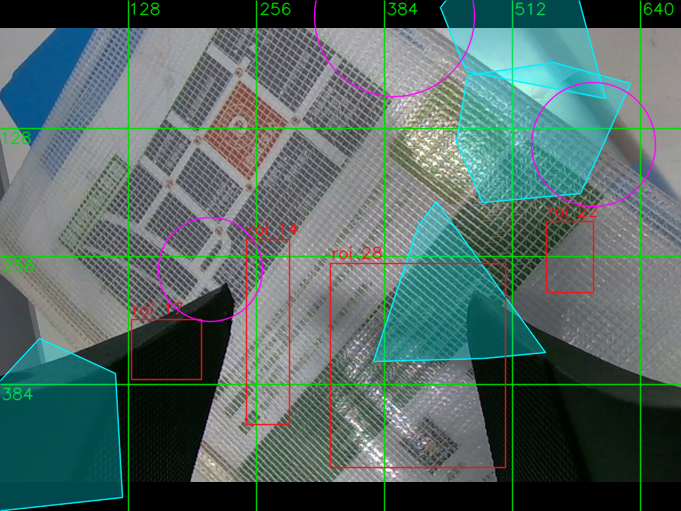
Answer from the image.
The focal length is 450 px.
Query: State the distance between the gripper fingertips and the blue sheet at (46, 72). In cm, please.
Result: 22.2
